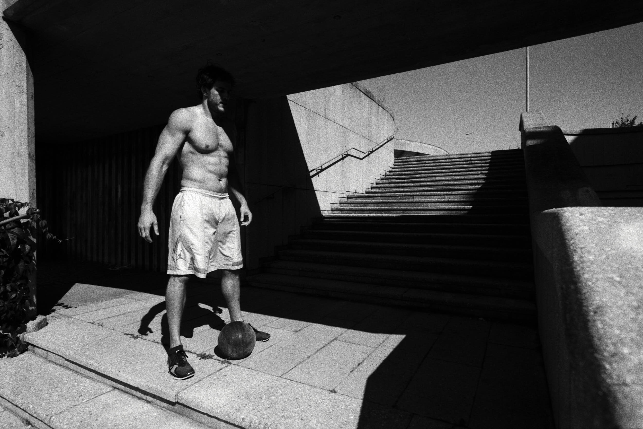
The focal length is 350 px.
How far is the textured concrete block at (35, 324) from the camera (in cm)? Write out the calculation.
Edge pixels: (26, 331), (46, 317)
True size ≈ 23.9 cm
Size in the image = √((46 - 26)² + (331 - 317)²) = 24 px
Depth = focal length · true size / size in the image = 350 · 23.9 / 24 = 348.5 cm
